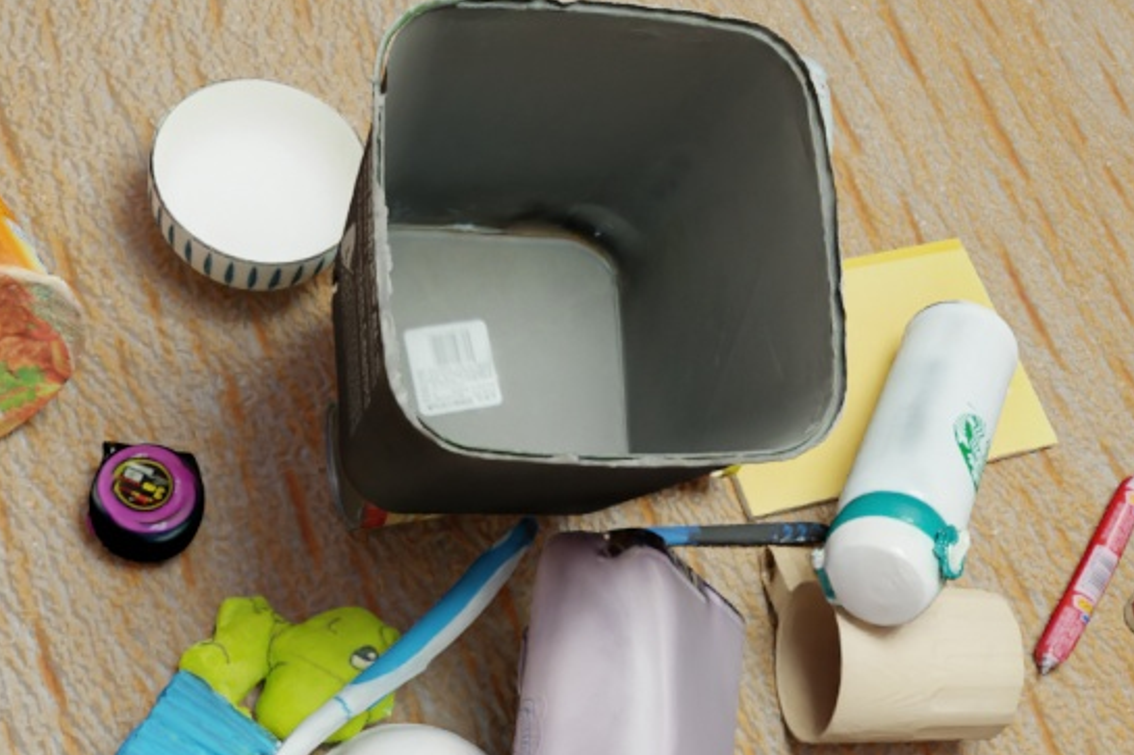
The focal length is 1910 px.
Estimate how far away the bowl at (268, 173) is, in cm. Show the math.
Opposite edges: (148, 177), (357, 177)
Physical size across the view ≈ 11.1 cm
Apparent size = 357 − 148 = 209 px
Depth = focal length × physical size ÷ apparent size = 1910 × 11.1 ÷ 209 = 101.4 cm
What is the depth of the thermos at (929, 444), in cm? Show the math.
Opposite edges: (976, 303), (870, 625)
Physical size across the view ≈ 17.7 cm
Apparent size = √((976 − 870)² + (625 − 303)²) = 339 px
Depth = focal length × physical size ÷ apparent size = 1910 × 17.7 ÷ 339 = 99.7 cm
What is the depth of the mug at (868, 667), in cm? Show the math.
Opposite edges: (774, 647), (1024, 647)
Physical size across the view ≈ 13.2 cm
Apparent size = 1024 − 774 = 250 px
Depth = focal length × physical size ÷ apparent size = 1910 × 13.2 ÷ 250 = 100.8 cm
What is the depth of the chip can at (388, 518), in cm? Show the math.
Opposite edges: (327, 408), (716, 474)
Physical size across the view ≈ 20.7 cm
Apparent size = √((716 − 327)² + (474 − 408)²) = 395 px
Depth = focal length × physical size ÷ apparent size = 1910 × 20.7 ÷ 395 = 100.1 cm
